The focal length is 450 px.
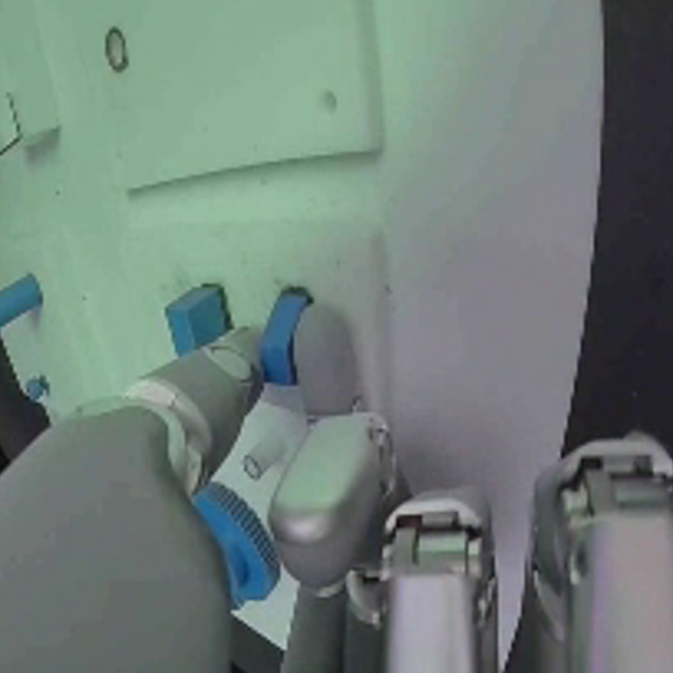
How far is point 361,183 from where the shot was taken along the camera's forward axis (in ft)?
0.389

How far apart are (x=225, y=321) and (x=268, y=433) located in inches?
1.65

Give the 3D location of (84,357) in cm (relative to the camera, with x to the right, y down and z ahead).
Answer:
(-14.4, 0.5, 23.1)

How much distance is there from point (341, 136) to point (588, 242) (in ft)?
0.198

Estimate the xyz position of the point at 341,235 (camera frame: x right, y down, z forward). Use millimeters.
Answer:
(2, -22, 120)

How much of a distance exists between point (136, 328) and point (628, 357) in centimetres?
18.6

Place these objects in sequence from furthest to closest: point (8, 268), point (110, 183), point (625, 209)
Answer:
point (8, 268) > point (110, 183) > point (625, 209)

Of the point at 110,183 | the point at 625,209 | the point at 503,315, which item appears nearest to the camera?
the point at 625,209

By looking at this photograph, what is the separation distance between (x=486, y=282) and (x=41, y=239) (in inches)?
8.65

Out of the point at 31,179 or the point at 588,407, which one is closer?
the point at 588,407

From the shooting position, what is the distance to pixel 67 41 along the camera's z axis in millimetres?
151

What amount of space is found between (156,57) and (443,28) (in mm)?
87

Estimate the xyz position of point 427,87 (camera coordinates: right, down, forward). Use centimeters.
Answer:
(2.2, -4.7, 10.1)

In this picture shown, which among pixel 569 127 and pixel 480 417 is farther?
pixel 480 417

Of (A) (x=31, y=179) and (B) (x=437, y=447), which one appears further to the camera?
(A) (x=31, y=179)

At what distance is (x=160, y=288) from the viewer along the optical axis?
165mm

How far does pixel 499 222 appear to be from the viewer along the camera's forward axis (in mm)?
104

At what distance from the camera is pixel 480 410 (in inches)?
4.87

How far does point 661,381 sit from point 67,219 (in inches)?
9.51

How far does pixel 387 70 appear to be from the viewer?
104 mm

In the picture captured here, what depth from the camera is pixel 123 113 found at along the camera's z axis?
0.469 feet

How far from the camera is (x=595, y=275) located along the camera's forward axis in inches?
3.84

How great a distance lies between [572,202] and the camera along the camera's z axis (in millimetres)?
94
